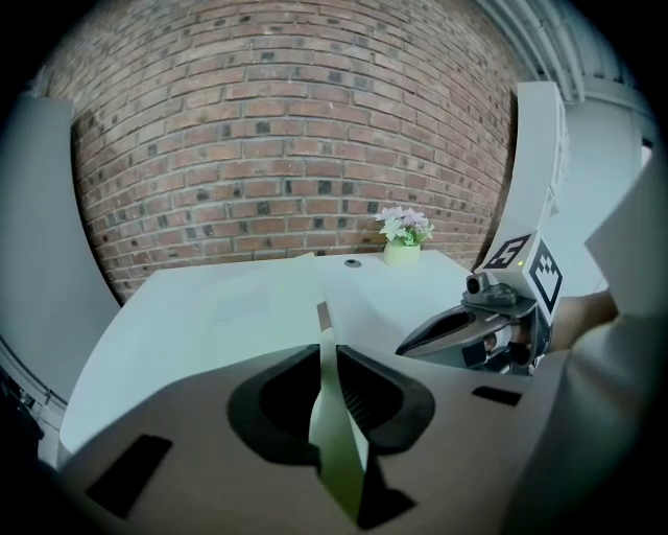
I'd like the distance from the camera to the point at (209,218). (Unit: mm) 414mm
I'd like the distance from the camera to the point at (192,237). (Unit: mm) 423mm
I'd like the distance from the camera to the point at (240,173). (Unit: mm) 380mm
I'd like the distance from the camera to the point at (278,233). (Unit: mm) 504mm
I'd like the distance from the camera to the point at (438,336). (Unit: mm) 119mm
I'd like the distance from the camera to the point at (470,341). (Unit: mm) 96mm
